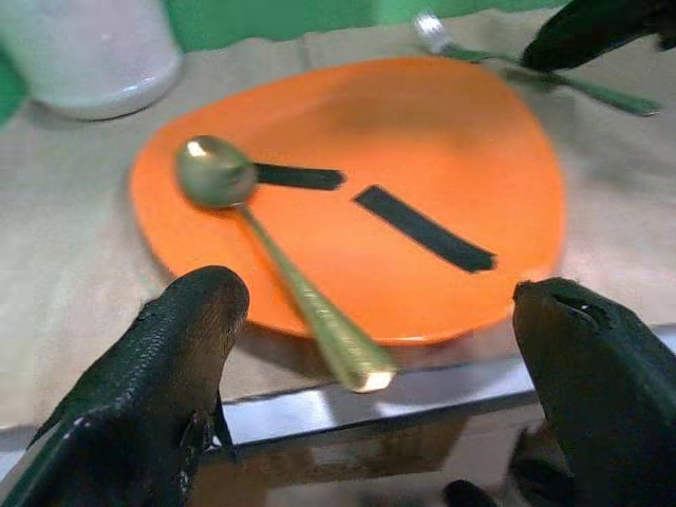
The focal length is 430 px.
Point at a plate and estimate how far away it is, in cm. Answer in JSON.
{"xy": [433, 131], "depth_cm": 26.3}
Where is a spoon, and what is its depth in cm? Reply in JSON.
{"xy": [217, 174], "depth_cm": 22.6}
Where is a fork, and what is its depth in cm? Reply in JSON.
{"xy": [433, 34], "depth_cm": 37.2}
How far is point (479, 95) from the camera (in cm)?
27.1
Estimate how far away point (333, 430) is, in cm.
16.3
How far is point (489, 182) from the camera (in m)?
0.23
